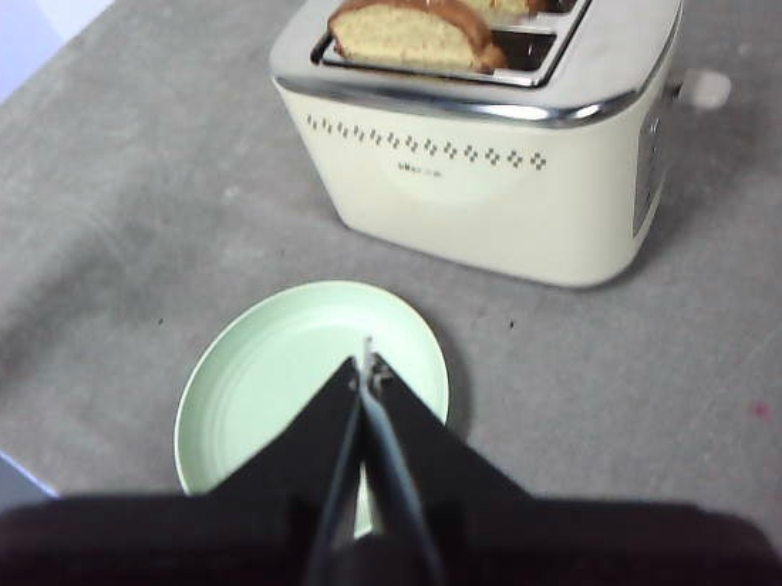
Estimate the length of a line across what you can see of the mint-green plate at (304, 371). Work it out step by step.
Real size ≈ 19.6 cm
Edges: (177, 409), (434, 335)
Size in pixels = √((434 − 177)² + (409 − 335)²) = 267 px
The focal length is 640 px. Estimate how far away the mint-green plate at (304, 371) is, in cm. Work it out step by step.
Distance from the camera = focal length × real size / size in pixels = 640 × 19.6 / 267 = 47.0 cm
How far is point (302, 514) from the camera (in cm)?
6.3
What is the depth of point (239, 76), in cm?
76.2
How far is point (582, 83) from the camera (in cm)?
33.9
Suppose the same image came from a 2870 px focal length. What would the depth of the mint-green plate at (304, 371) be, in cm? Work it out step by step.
Distance from the camera = focal length × real size / size in pixels = 2870 × 19.6 / 267 = 210.7 cm
